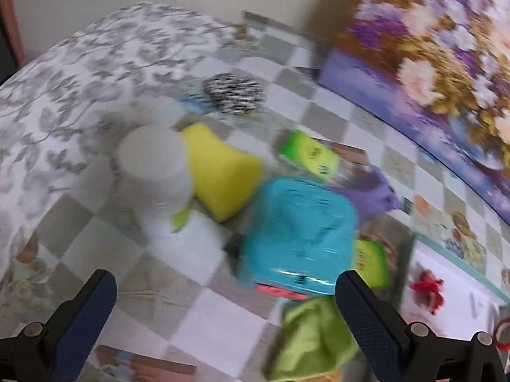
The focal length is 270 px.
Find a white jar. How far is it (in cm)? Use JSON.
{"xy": [159, 166], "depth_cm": 17.6}
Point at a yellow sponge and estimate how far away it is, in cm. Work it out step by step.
Location: (221, 171)
Opposite edges: (196, 198), (228, 144)
Apparent span = √((228 − 196)² + (198 − 144)²) = 63 px
Real span ≈ 6.6 cm
Depth = focal length × real span / apparent span = 270 × 6.6 / 63 = 28.3 cm
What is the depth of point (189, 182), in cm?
20.2
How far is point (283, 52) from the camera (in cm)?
43.8
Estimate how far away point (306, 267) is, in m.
0.170
